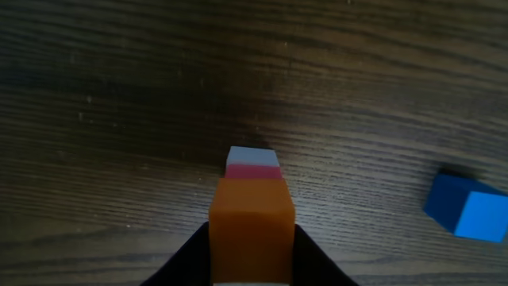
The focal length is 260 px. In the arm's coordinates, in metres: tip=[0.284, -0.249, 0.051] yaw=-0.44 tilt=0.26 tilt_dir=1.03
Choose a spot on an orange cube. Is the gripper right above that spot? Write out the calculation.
Orange cube: at (252, 226)
Where the gripper would land: (249, 238)
Error right in the picture ≈ 0.001 m
Error up in the picture ≈ 0.013 m
Picture right, in the arm's axes = (cos(yaw), sin(yaw)) = (cos(-0.44), sin(-0.44)) = (0.905, -0.426)
Picture up, in the arm's axes = (-sin(yaw), cos(yaw)) = (0.426, 0.905)
Move = error right · picture right + error up · picture up = 0.001 · (0.905, -0.426) + 0.013 · (0.426, 0.905) = (0.006, 0.011) m
New position = tip + move = (0.284, -0.249) + (0.006, 0.011) = (0.290, -0.238) m
Length of the move = √(0.006² + 0.011²) = 0.013 m
Lined up (within 0.02 m)? 0.013 < 0.02, so yes
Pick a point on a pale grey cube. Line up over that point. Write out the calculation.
Pale grey cube: at (254, 156)
Where the gripper would land: (249, 238)
Error right in the picture ≈ 0.002 m
Error up in the picture ≈ 0.021 m
Picture right, in the arm's axes = (cos(yaw), sin(yaw)) = (cos(-0.44), sin(-0.44)) = (0.905, -0.426)
Picture up, in the arm's axes = (-sin(yaw), cos(yaw)) = (0.426, 0.905)
Move = error right · picture right + error up · picture up = 0.002 · (0.905, -0.426) + 0.021 · (0.426, 0.905) = (0.011, 0.018) m
New position = tip + move = (0.284, -0.249) + (0.011, 0.018) = (0.295, -0.231) m
Length of the move = √(0.011² + 0.018²) = 0.021 m
Lined up already (within 0.02 m)? 0.021 ≥ 0.02, so no
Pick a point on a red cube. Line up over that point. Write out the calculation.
Red cube: at (254, 171)
Where the gripper would land: (249, 238)
Error right in the picture ≈ 0.002 m
Error up in the picture ≈ 0.020 m
Picture right, in the arm's axes = (cos(yaw), sin(yaw)) = (cos(-0.44), sin(-0.44)) = (0.905, -0.426)
Picture up, in the arm's axes = (-sin(yaw), cos(yaw)) = (0.426, 0.905)
Move = error right · picture right + error up · picture up = 0.002 · (0.905, -0.426) + 0.020 · (0.426, 0.905) = (0.010, 0.017) m
New position = tip + move = (0.284, -0.249) + (0.010, 0.017) = (0.294, -0.232) m
Length of the move = √(0.010² + 0.017²) = 0.01972 m
Lined up already (within 0.02 m)? 0.01972 < 0.02, so yes
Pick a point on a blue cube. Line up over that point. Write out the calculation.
Blue cube: at (468, 208)
Where the gripper would land: (249, 238)
Error right in the picture ≈ 0.113 m
Error up in the picture ≈ -0.001 m
Picture right, in the arm's axes = (cos(yaw), sin(yaw)) = (cos(-0.44), sin(-0.44)) = (0.905, -0.426)
Picture up, in the arm's axes = (-sin(yaw), cos(yaw)) = (0.426, 0.905)
Move = error right · picture right + error up · picture up = 0.113 · (0.905, -0.426) + (-0.001) · (0.426, 0.905) = (0.102, -0.049) m
New position = tip + move = (0.284, -0.249) + (0.102, -0.049) = (0.386, -0.298) m
Length of the move = √(0.102² + (-0.049)²) = 0.113 m
Lined up already (within 0.02 m)? 0.113 ≥ 0.02, so no
